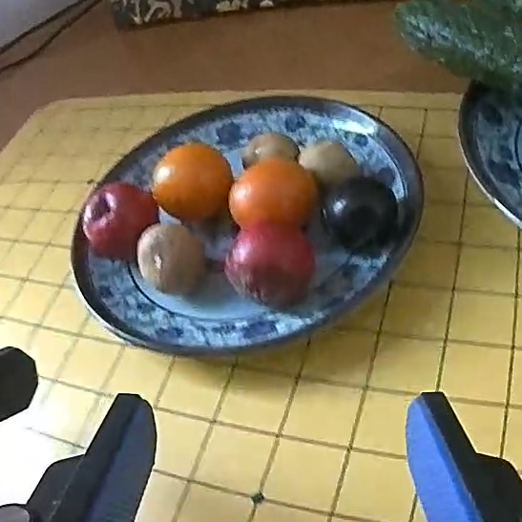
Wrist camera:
(1) To make the red apple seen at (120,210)'s bounding box enclose the wrinkled red fruit seen at (269,261) as well, do you extend it on the left or right side?
a. left
b. right
Solution: b.
(2) Putting the red apple into the spot the wrinkled red fruit seen at (269,261) currently occupies means moving it which way in the image, right or left?
a. left
b. right
Solution: b.
